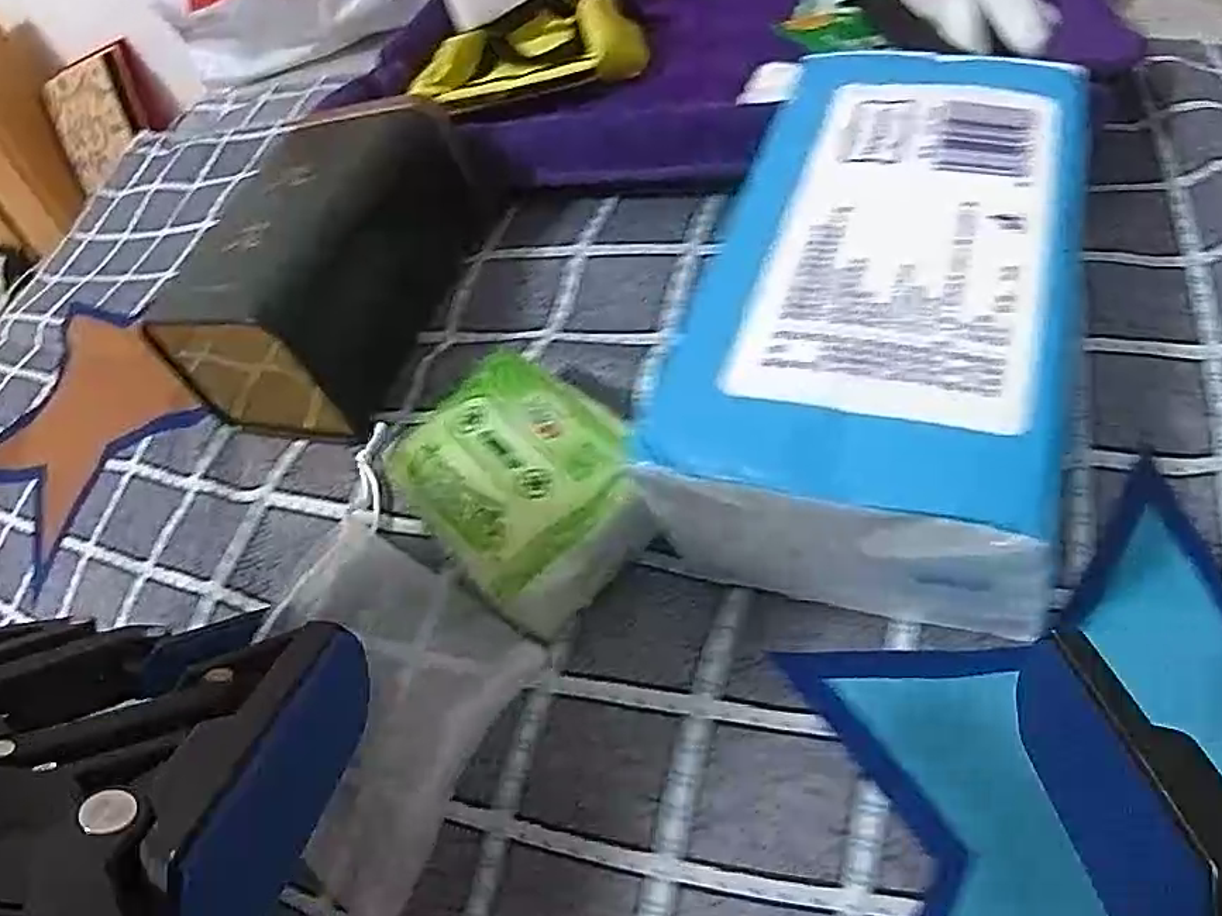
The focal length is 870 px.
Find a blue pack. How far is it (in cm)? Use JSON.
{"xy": [890, 340], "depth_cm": 17.9}
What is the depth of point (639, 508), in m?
0.217
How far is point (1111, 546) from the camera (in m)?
0.196
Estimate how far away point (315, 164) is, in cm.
28.9
